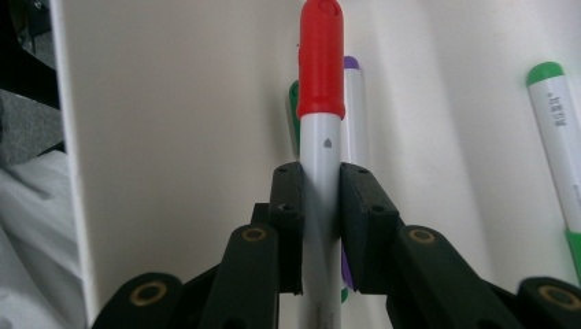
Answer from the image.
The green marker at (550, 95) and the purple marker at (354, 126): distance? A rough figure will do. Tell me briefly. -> Between the green marker at (550, 95) and the purple marker at (354, 126), the distance is 10 cm.
